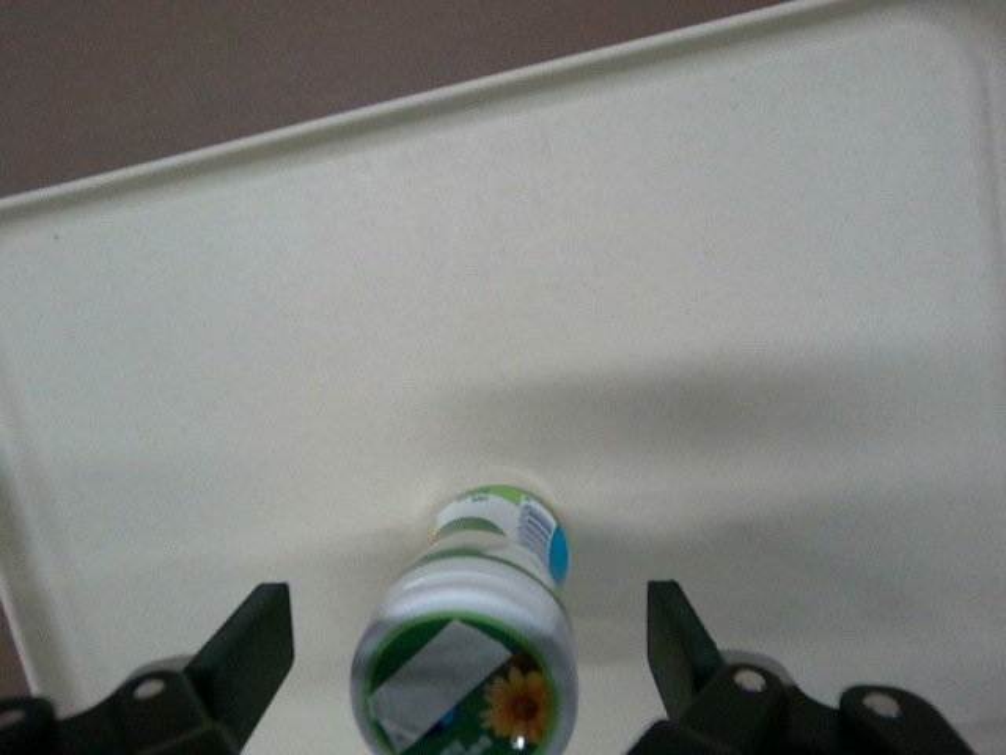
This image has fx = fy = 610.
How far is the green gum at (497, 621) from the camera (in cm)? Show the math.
Real size ≈ 4.6 cm
Endpoints: (371, 621), (568, 621)
Size in the image = 568 - 371 = 197 px
Distance from the camera = focal length * real size / size in the image = 610 * 4.6 / 197 = 14.2 cm
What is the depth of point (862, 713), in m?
0.09
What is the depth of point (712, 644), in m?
0.11
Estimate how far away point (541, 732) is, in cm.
13.4
